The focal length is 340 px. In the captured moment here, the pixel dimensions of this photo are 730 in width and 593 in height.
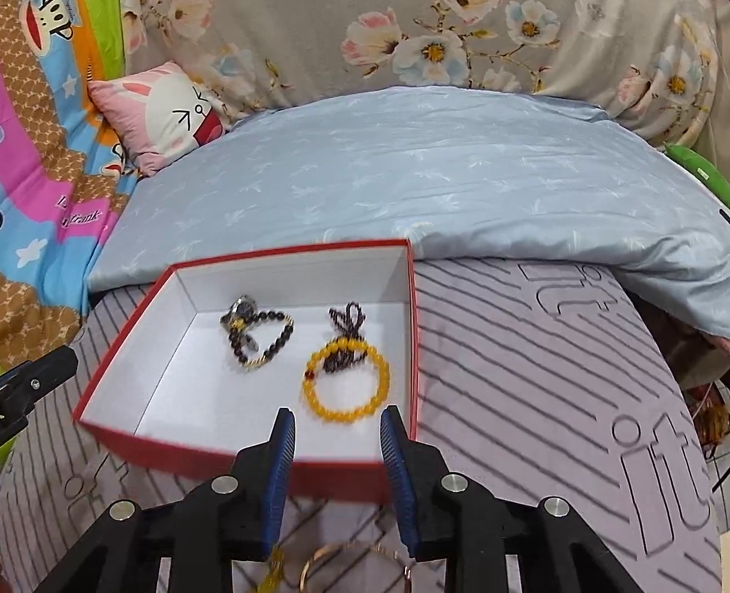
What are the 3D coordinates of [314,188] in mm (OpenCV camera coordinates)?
(-66, -147, 450)

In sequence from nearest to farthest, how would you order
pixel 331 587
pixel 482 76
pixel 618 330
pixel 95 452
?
pixel 331 587, pixel 95 452, pixel 618 330, pixel 482 76

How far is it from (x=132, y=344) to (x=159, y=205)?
1.283ft

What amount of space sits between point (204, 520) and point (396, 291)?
0.845 ft

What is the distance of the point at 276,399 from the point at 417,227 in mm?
210

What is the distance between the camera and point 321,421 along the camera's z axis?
222 millimetres

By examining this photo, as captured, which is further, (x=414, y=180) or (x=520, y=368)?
(x=414, y=180)

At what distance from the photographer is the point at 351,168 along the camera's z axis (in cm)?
49.7

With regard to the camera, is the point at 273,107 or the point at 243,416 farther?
the point at 273,107

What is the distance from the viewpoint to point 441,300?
0.30 metres

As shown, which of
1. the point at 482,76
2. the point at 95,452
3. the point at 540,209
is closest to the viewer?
the point at 95,452

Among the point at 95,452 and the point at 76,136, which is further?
the point at 76,136

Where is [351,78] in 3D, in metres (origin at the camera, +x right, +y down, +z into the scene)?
(-0.025, -0.664, 0.897)

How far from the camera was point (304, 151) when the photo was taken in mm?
602

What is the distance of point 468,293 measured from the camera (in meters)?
0.30

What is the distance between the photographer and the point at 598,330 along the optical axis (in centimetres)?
25.3

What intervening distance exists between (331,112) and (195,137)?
1.269 ft

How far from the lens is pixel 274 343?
0.28m

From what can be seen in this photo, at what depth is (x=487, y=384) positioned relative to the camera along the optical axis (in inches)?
9.05

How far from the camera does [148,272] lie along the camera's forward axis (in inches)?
14.58

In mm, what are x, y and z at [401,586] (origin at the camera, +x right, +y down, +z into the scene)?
(24, 153, 136)

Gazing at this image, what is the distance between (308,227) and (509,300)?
218 millimetres

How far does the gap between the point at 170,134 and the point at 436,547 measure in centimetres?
99.3
